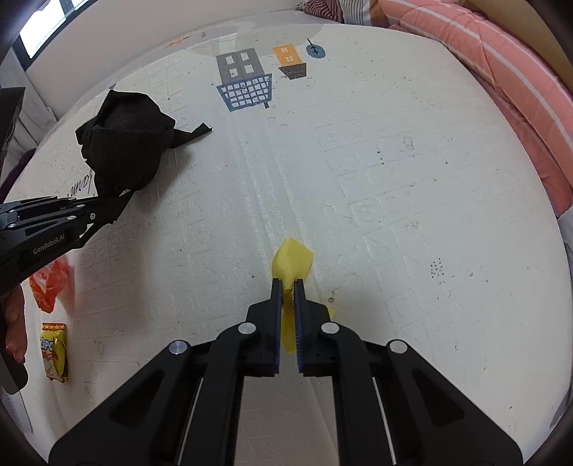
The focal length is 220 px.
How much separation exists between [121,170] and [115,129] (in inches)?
1.26

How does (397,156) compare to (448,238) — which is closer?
(448,238)

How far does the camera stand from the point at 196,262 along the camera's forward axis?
144 millimetres

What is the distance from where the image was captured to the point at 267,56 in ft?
0.623

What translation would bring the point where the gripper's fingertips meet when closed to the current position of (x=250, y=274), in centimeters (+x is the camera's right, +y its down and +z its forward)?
(-2.4, -0.9, 0.8)

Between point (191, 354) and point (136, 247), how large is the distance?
0.428ft

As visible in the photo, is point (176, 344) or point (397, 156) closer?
point (176, 344)

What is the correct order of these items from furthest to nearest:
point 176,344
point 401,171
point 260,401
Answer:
point 401,171 → point 260,401 → point 176,344

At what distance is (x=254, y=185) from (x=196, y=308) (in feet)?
0.322

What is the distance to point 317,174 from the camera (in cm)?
16.6

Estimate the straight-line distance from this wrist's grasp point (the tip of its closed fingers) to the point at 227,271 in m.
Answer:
0.042

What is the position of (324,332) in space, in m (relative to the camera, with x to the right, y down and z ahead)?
(0.014, 0.038, 0.076)

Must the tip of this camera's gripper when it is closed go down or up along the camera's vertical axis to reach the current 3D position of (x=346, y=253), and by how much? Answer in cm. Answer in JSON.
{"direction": "up", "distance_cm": 2.2}

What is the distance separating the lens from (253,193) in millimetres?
163

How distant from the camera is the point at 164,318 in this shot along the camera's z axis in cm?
13.0

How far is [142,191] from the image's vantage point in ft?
0.588

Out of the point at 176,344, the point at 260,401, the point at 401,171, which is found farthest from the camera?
the point at 401,171

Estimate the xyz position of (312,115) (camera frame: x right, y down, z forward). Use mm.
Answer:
(25, -109, 189)

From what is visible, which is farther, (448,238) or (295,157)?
(295,157)

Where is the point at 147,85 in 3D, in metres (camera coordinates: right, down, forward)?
(-0.164, -0.172, 0.180)

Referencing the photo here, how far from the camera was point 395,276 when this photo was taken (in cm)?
13.0

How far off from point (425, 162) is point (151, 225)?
9.69 inches

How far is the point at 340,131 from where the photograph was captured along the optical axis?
0.183 metres

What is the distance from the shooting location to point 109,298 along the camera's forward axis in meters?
0.138

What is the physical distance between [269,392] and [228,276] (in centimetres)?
7.9

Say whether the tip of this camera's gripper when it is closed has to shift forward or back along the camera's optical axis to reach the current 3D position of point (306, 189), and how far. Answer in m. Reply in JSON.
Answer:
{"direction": "forward", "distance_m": 0.032}

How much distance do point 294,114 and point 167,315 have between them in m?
0.201
